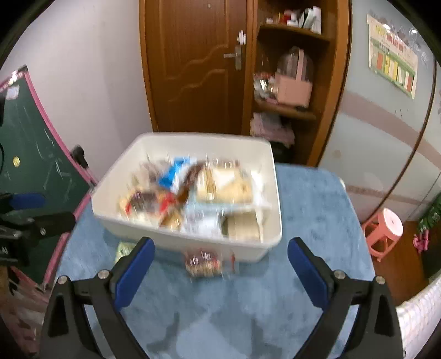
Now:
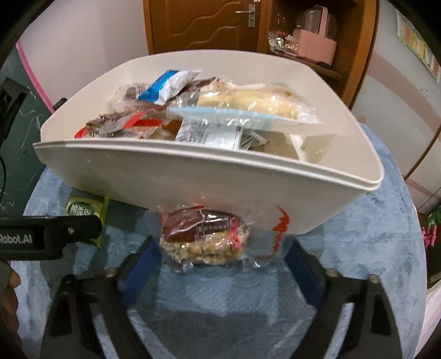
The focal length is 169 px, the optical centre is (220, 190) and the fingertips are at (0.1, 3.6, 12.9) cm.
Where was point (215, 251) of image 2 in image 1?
[208, 270]
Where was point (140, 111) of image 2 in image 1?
[164, 198]
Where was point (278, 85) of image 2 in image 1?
[242, 177]
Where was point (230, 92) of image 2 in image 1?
[214, 188]
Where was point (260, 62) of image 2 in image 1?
[238, 144]
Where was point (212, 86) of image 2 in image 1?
[203, 179]
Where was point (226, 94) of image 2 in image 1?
[212, 188]
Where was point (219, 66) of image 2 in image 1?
[209, 147]
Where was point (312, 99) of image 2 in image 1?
[268, 176]
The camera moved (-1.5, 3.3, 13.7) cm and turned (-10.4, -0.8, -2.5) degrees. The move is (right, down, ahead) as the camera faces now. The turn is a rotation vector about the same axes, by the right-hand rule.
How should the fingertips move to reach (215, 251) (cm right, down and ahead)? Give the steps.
Same point in image 1: (208, 270)
Lens distortion: too large to triangulate
Estimated depth ≈ 8.6 cm
Right of the camera ≈ -0.3 cm
Down from the camera ≈ 3.3 cm
Offset = (right, down, depth) - fingertips = (-0.3, 3.3, 8.6) - (0.1, 3.6, 12.9) = (-0.4, -0.3, -4.3) cm
Between the fingers? maybe
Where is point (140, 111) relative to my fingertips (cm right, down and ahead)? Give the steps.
Same point in image 1: (164, 198)
Lens distortion: too large to triangulate
Estimated depth ≈ 13.1 cm
Right of the camera ≈ -7.4 cm
Down from the camera ≈ -7.3 cm
Offset = (right, down, depth) - fingertips = (-7.4, -7.3, 13.1) - (0.1, 3.6, 12.9) = (-7.5, -10.9, 0.2) cm
Between the fingers? no
